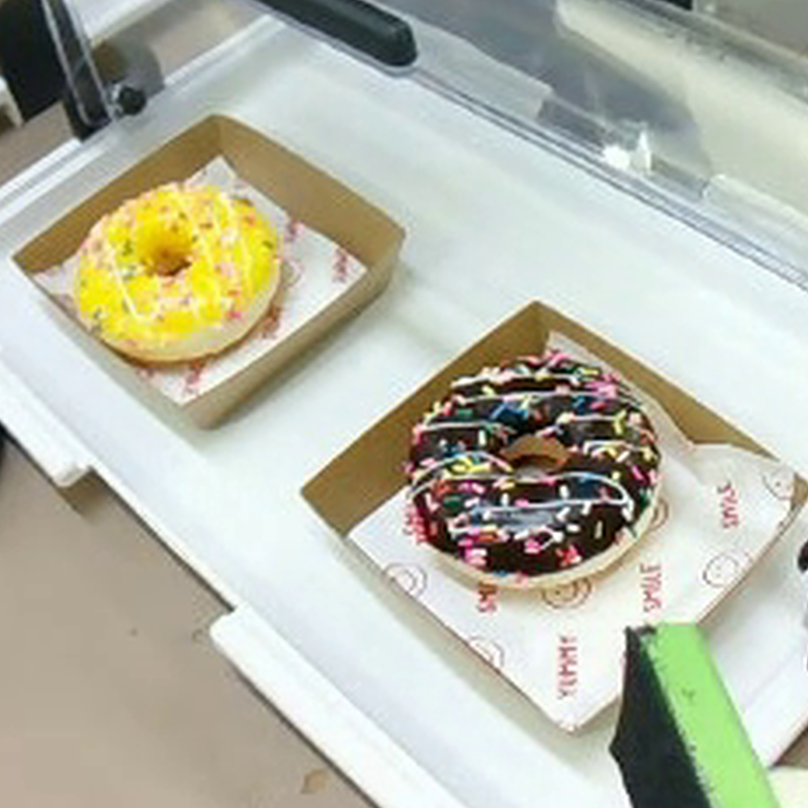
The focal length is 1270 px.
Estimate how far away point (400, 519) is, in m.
0.46
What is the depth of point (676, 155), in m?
0.35
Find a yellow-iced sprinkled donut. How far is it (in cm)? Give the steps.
Position in the image: (176, 271)
Edges: (75, 274), (278, 274)
Apparent size = 278 - 75 = 203 px
Physical size ≈ 9.2 cm
Distance from the camera = focal length * physical size / apparent size = 1270 * 9.2 / 203 = 57.6 cm
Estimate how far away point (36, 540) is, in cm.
50.9
